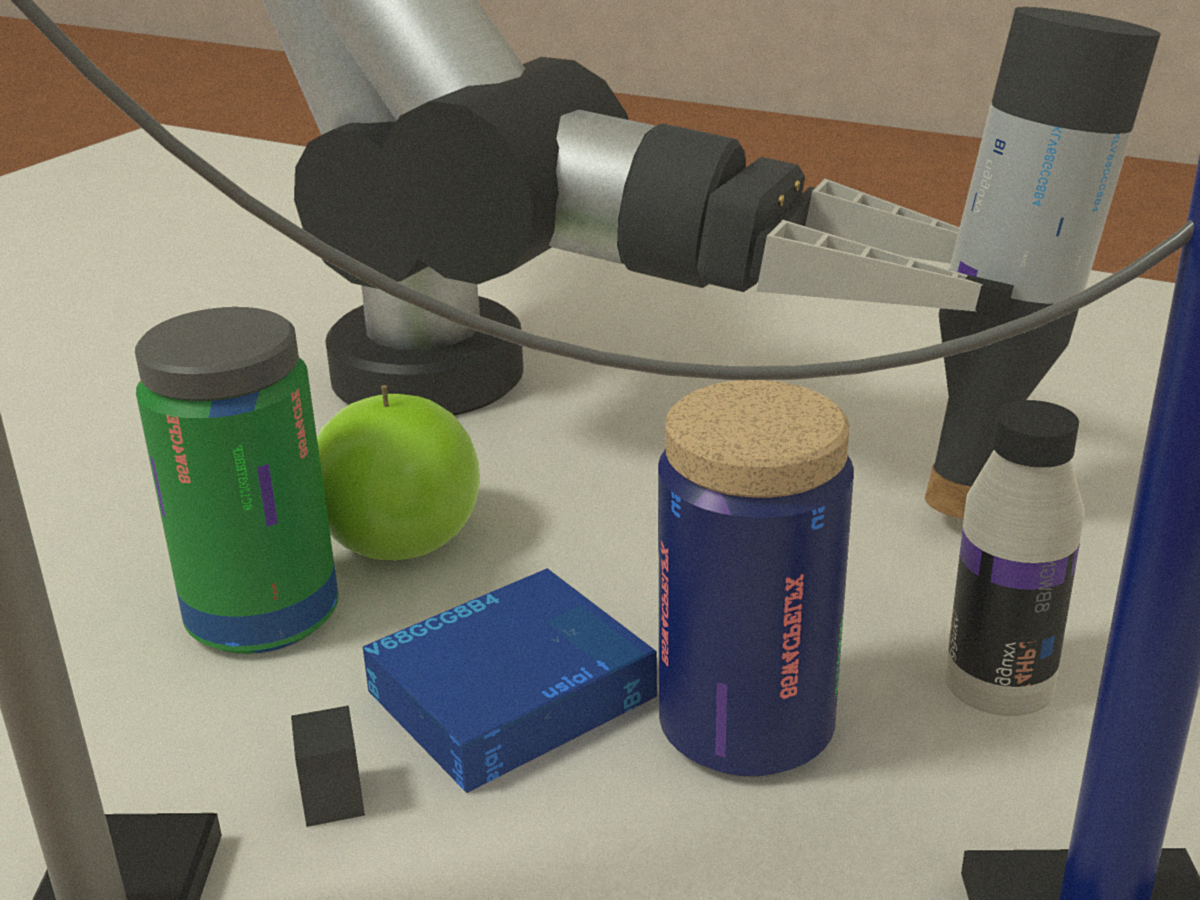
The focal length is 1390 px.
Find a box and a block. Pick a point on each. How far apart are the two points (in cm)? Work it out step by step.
Box: at (509, 676), depth ≈ 55.2 cm
Block: at (327, 765), depth ≈ 50.5 cm
Gap across the image ≈ 6.8 cm
Depth gap = 55.2 - 50.5 = 4.7 cm
Distance = √(gap across the image² + depth gap²) = √(6.8² + 4.7²) = 8.3 cm
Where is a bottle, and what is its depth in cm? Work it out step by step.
Location: (1017, 563)
Edges: (995, 714), (1040, 401)
Size in pixels = √((1040 - 995)² + (714 - 401)²) = 316 px
Actual size ≈ 13.0 cm
Depth = focal length · actual size / size in pixels = 1390 · 13.0 / 316 = 57.2 cm
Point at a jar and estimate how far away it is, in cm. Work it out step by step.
Location: (752, 574)
Edges: (658, 578), (845, 578)
Size in pixels = 845 - 658 = 187 px
Actual size ≈ 6.8 cm
Depth = focal length · actual size / size in pixels = 1390 · 6.8 / 187 = 50.5 cm
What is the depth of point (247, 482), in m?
0.56
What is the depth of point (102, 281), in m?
1.01
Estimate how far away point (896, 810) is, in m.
0.52
